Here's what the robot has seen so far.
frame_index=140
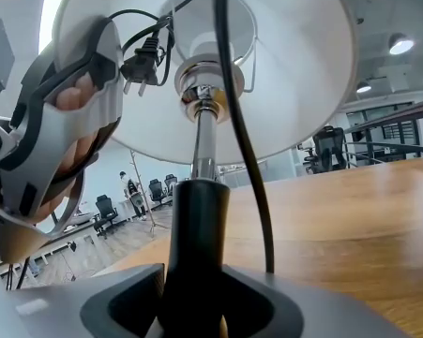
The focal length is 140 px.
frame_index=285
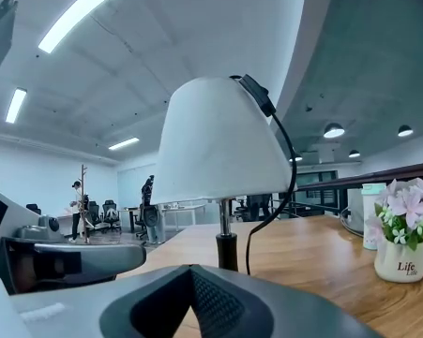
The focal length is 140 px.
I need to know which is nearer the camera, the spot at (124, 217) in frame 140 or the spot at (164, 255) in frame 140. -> the spot at (164, 255) in frame 140
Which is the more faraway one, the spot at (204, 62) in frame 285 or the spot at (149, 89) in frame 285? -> the spot at (149, 89) in frame 285
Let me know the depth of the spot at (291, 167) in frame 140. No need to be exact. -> about 3.7 m
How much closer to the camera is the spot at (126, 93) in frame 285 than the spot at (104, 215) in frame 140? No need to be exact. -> 0.4 m
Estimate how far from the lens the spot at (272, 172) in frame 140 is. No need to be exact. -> about 3.7 m
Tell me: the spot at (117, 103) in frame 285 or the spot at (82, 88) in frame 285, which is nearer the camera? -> the spot at (82, 88) in frame 285
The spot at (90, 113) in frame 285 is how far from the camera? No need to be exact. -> about 3.1 m
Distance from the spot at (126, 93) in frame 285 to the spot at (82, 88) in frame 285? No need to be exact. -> about 1.0 m
